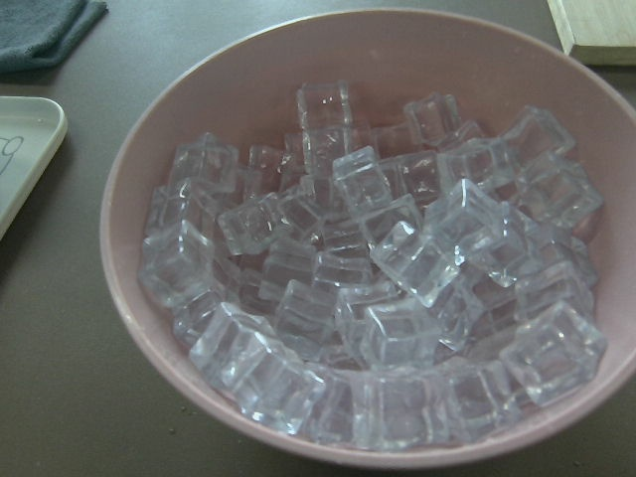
**Question:** Please tell me the depth of the spot at column 280, row 454 as seen from the camera. In centimeters, please.
**Answer:** 20.9 centimetres

**Question:** Looking at this photo, is the spot at column 300, row 435 or the spot at column 47, row 95 farther from where the picture was taken?
**Answer:** the spot at column 47, row 95

**Question:** Estimate the camera's range to the spot at column 194, row 366. In centimeters, please.
**Answer:** 15.8 centimetres

**Question:** Compute the norm of the vector from the spot at column 483, row 173 to the spot at column 194, row 366. In centimeters, please.
**Answer:** 14.7 centimetres

**Question:** What distance separates the spot at column 486, row 265 from the camera (centimeters)?
**Answer:** 18.6 centimetres

